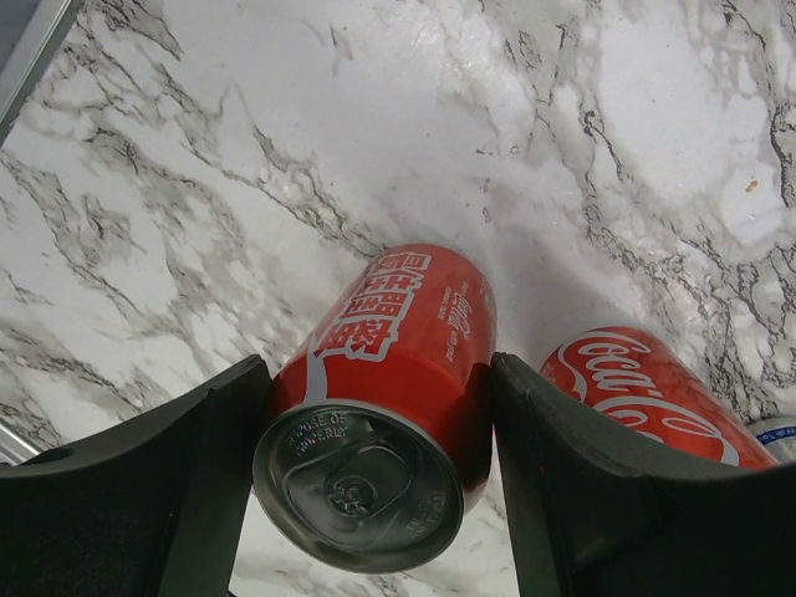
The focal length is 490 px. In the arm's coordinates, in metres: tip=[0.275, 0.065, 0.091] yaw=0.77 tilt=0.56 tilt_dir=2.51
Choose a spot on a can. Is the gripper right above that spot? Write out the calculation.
Can: at (374, 453)
Spot straight below the gripper: (378, 365)
Gap right in the image: about 0.005 m
Gap up in the image: about -0.002 m
Image right, in the arm's axes = (cos(yaw), sin(yaw)) = (cos(0.77), sin(0.77)) = (0.718, 0.696)
Image up, in the arm's axes = (-sin(yaw), cos(yaw)) = (-0.696, 0.718)
Move = gap right * image right + gap up * image up = 0.005 * (0.718, 0.696) + (-0.002) * (-0.696, 0.718) = (0.005, 0.002) m
Goal = tip + move = (0.275, 0.065) + (0.005, 0.002) = (0.280, 0.067) m
Length of the move = sqrt(0.005^2 + 0.002^2) = 0.005 m
Lined up (within 0.02 m)? 0.005 < 0.02, so yes
